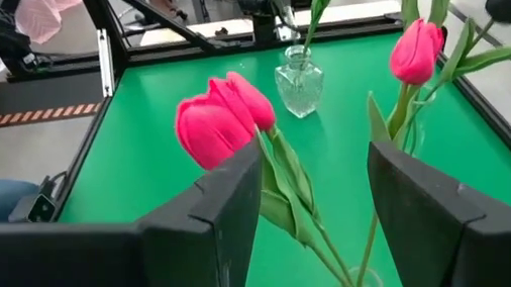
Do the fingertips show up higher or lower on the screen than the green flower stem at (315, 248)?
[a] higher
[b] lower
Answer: [a] higher
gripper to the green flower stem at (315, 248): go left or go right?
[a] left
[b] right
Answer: [b] right
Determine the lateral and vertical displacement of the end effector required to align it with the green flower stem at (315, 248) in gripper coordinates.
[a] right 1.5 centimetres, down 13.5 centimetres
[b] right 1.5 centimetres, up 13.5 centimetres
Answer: [a] right 1.5 centimetres, down 13.5 centimetres
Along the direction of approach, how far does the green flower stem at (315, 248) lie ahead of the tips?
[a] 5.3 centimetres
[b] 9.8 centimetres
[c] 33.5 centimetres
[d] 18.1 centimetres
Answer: [b] 9.8 centimetres
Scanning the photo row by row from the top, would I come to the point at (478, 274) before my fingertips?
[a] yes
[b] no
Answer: [b] no
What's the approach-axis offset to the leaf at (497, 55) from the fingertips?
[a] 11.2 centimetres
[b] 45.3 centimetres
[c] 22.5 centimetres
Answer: [c] 22.5 centimetres
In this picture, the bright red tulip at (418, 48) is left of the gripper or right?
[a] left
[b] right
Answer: [b] right
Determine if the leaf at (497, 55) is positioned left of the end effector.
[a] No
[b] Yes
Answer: [a] No
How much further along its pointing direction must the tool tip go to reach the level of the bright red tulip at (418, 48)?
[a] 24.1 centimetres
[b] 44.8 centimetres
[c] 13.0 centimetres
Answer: [c] 13.0 centimetres
